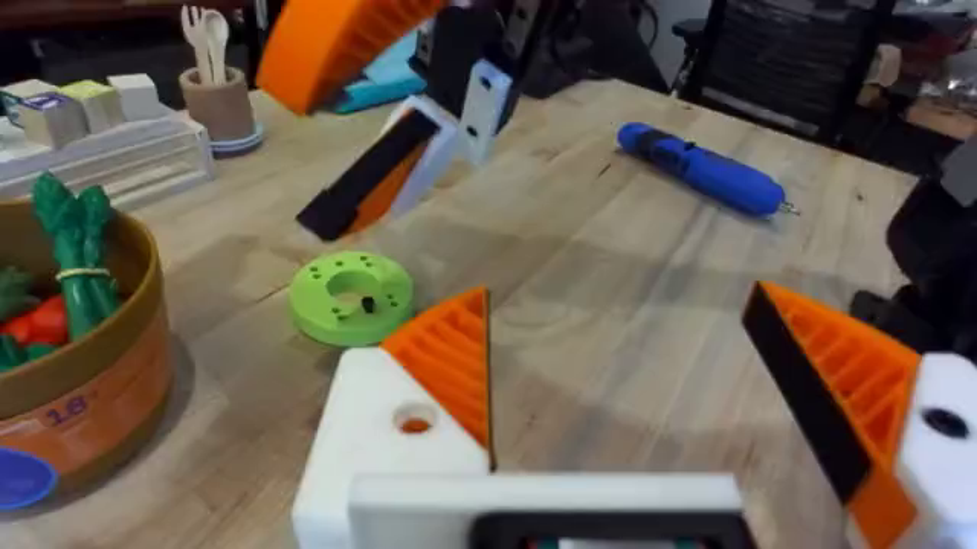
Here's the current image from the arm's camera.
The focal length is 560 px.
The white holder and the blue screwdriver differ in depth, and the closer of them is the white holder.
